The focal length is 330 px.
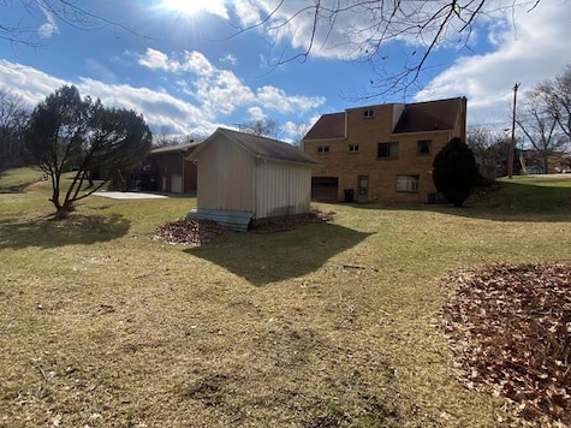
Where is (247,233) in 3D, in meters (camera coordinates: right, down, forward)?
(-1.40, 0.67, 11.85)

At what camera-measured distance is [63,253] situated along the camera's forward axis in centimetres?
873

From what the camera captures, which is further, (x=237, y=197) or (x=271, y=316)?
(x=237, y=197)

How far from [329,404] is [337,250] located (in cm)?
635

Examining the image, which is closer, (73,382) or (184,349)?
(73,382)

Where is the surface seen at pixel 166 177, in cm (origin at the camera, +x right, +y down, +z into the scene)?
(-1224, -385, 3313)

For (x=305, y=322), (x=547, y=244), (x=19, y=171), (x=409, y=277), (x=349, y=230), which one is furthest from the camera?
(x=19, y=171)

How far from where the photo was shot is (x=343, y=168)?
2506 cm

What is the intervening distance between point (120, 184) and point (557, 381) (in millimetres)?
38950

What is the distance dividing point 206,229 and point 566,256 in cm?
1017

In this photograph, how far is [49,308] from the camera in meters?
4.84

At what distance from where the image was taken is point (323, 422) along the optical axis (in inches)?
106

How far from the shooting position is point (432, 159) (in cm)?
2177

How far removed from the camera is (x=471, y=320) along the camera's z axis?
4685 mm

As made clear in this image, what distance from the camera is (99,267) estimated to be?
732 centimetres

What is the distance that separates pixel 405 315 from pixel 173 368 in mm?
3209

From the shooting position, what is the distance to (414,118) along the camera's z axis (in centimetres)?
2311

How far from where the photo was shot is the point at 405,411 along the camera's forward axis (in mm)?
2876

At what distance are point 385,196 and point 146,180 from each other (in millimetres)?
25278

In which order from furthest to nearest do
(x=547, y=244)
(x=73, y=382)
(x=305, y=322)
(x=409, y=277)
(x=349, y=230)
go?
(x=349, y=230)
(x=547, y=244)
(x=409, y=277)
(x=305, y=322)
(x=73, y=382)

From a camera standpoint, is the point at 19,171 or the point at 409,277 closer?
the point at 409,277

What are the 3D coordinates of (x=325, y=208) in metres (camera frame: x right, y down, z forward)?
(2.12, -0.36, 17.96)

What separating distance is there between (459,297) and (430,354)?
6.73 ft
